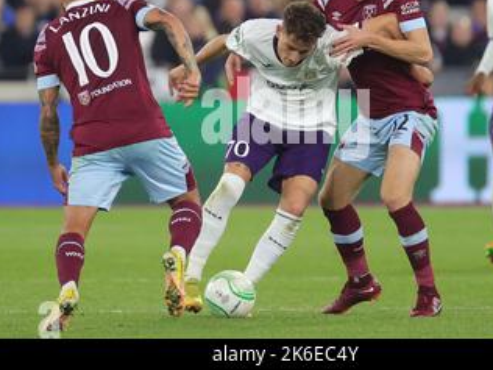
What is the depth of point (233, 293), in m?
10.312
